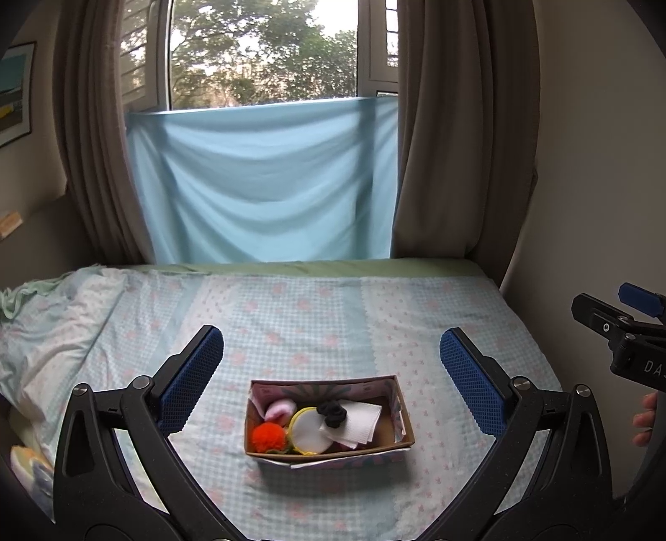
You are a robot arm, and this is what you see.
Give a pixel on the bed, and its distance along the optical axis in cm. (333,308), 82.0 cm
